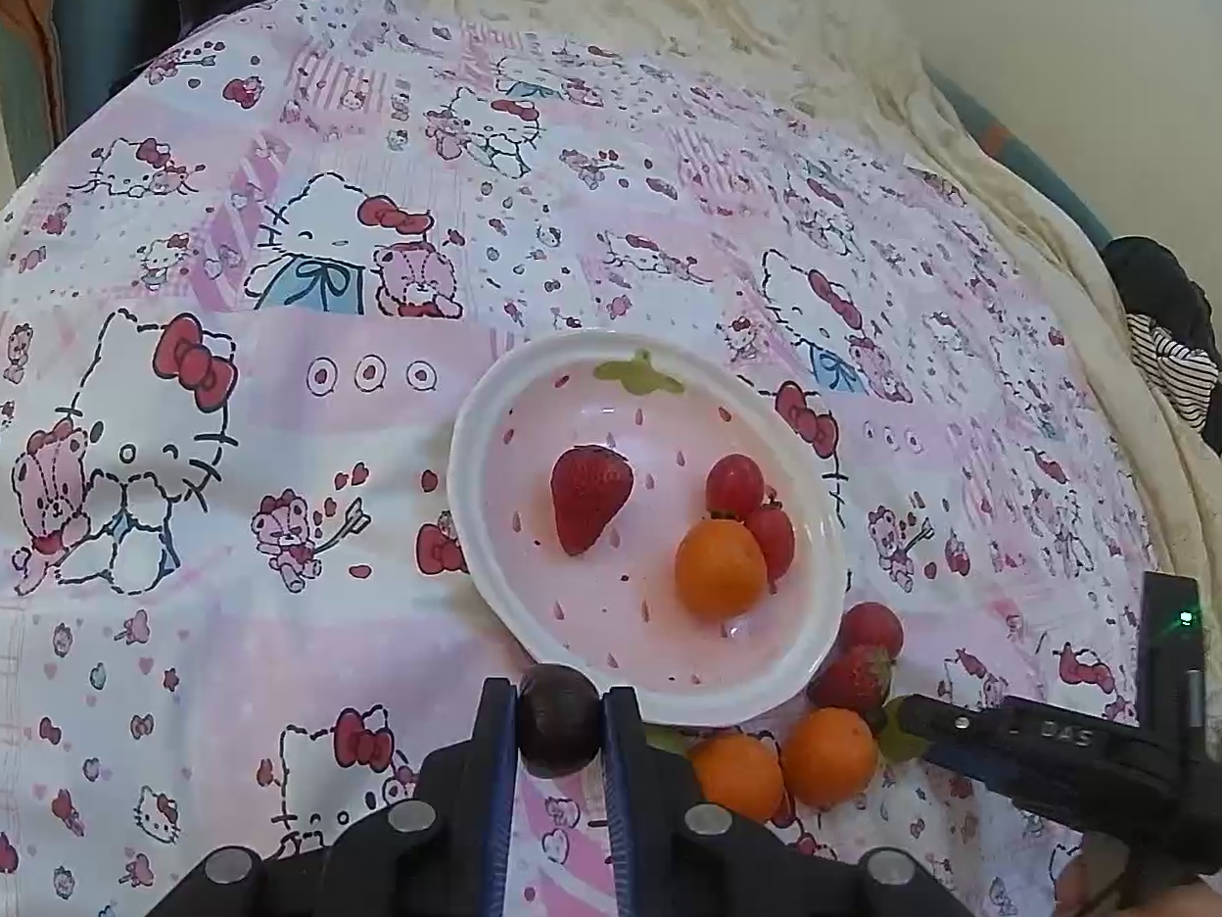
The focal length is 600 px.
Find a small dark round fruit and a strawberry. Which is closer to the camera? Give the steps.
Small dark round fruit: pixel (558, 722), depth ≈ 11.4 cm
Strawberry: pixel (589, 495), depth ≈ 25.1 cm
Compare the depths: 11.4 < 25.1
Closer to the camera: small dark round fruit
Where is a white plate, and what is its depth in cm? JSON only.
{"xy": [480, 549], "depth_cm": 22.5}
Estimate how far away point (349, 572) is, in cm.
22.0
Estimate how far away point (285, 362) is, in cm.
23.4
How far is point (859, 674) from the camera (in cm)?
24.1
